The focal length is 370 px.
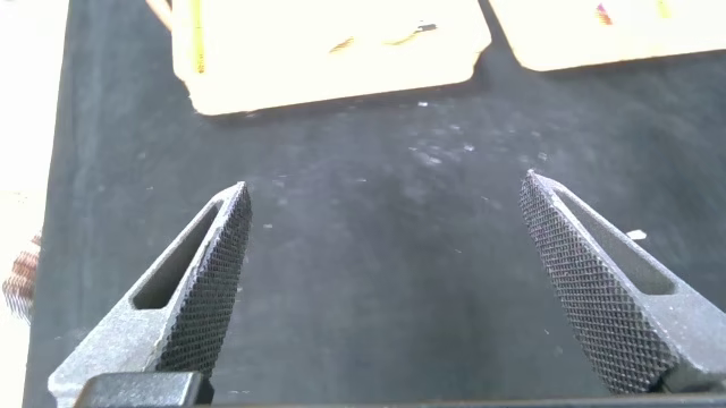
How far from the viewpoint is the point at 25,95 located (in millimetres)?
489

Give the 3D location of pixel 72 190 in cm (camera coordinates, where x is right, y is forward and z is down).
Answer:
(-34.0, 43.4, -1.4)

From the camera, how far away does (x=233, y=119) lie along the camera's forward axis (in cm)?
49.1

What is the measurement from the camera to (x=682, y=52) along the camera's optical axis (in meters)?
0.585

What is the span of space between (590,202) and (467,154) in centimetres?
16.9

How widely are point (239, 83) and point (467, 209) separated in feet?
1.056

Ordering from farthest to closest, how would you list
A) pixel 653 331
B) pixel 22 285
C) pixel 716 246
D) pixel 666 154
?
pixel 666 154, pixel 716 246, pixel 22 285, pixel 653 331

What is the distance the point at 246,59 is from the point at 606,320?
54.0 centimetres

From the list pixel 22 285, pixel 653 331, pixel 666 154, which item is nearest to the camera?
pixel 653 331

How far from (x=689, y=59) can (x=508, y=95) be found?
0.326m

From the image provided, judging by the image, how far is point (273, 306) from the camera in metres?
0.392

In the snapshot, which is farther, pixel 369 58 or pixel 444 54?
pixel 369 58

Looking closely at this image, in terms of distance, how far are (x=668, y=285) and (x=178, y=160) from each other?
0.485m

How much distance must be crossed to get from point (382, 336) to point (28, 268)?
1.300 feet

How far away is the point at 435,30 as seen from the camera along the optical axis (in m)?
0.566

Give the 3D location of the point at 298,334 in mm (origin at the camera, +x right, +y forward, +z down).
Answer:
(-59, 381, 138)

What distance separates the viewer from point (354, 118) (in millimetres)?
504

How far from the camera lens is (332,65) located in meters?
0.454

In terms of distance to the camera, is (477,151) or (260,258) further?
(477,151)

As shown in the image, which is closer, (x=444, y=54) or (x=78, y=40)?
(x=444, y=54)

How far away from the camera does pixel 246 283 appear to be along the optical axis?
402 mm

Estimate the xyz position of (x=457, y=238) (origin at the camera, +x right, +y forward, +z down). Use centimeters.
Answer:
(12.2, 43.8, 4.3)

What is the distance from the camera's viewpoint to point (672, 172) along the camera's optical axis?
499mm
